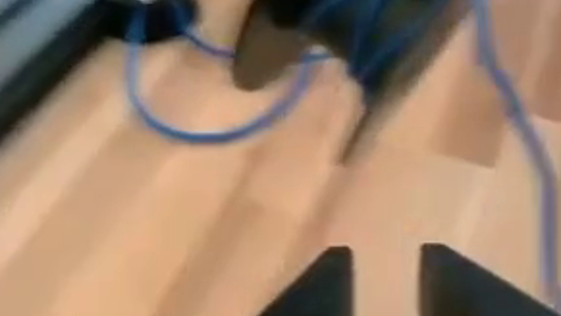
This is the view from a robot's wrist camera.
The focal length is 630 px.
Q: Please tell me the depth of the spot at (101,56) as seen from the camera. Report lengths in m. Digits only.
A: 0.439
Q: Depth to the spot at (128,239), please. Report lengths in m. Digits only.
A: 0.334
Q: What's the camera's distance to the spot at (384,234)? Report lengths in m. Digits only.
A: 0.329
Q: Which one is closer to the lens, the spot at (347,176) or the spot at (176,76), in this image?
A: spot at (347,176)
Q: Kindly provide the distance between the spot at (272,91) and the spot at (128,239). Report lengths in m. Digits only.
A: 0.137
